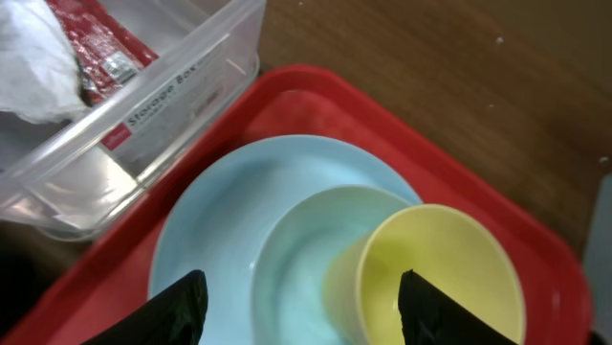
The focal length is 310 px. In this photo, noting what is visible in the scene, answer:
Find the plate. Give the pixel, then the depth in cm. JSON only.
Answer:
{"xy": [211, 239], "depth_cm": 19.7}

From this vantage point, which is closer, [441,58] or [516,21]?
[441,58]

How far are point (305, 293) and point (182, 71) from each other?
0.15 m

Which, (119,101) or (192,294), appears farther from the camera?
(119,101)

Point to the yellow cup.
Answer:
(440, 287)

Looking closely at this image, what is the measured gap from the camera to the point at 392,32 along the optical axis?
30.6 cm

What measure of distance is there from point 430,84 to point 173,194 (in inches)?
9.64

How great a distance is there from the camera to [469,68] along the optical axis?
0.31 m

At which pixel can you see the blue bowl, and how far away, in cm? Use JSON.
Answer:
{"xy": [297, 259], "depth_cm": 20.4}

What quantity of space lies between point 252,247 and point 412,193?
11.8cm

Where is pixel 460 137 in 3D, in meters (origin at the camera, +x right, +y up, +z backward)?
(0.142, 0.031, -0.279)

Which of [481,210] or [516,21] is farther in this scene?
[516,21]

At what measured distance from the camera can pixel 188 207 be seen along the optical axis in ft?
0.61

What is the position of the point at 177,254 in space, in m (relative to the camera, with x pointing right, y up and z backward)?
(-0.074, -0.049, -0.182)

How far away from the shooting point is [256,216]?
0.21 m

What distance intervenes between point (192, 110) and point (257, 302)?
123 mm

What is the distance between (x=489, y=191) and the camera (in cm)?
24.3

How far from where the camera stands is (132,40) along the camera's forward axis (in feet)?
0.74

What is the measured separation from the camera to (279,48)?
27.1 cm

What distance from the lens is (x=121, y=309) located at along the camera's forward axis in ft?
0.59
